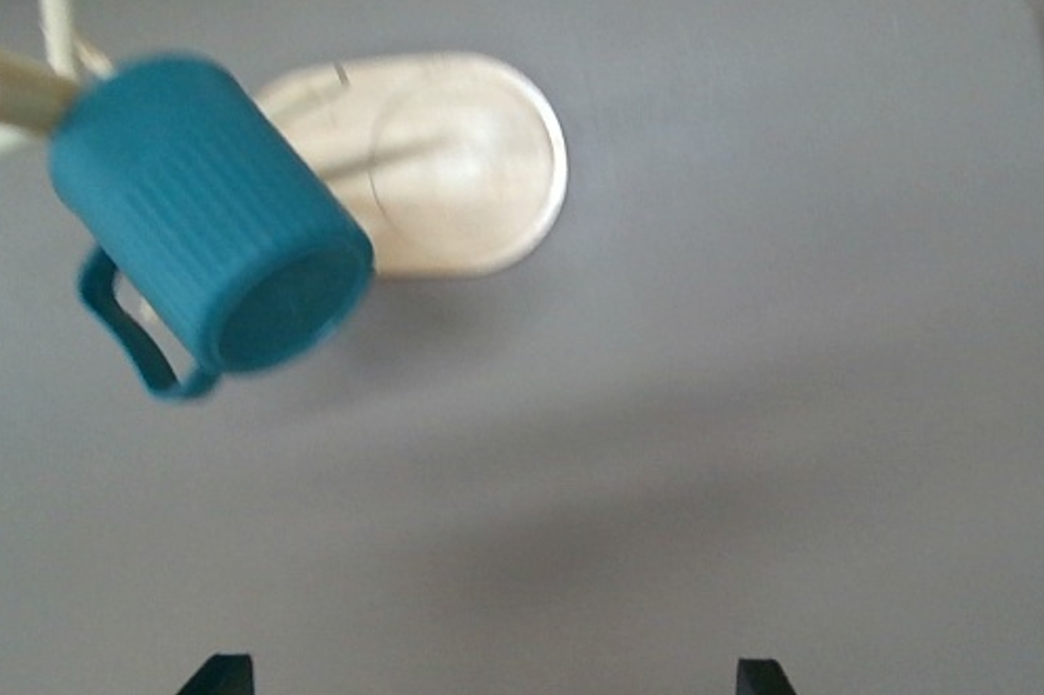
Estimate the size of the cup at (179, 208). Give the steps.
Actual size ≈ 11.8 cm
Edges: (89, 87), (290, 357)
Size in the image = √((290 − 89)² + (357 − 87)²) = 337 px
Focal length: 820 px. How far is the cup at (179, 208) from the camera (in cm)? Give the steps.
Distance = focal length × actual size / size in the image = 820 × 11.8 / 337 = 28.7 cm
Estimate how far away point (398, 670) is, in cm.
57.2
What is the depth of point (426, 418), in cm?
54.9
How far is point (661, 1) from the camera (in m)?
0.511
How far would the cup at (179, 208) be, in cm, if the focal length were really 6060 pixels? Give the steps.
Distance = focal length × actual size / size in the image = 6060 × 11.8 / 337 = 212.2 cm
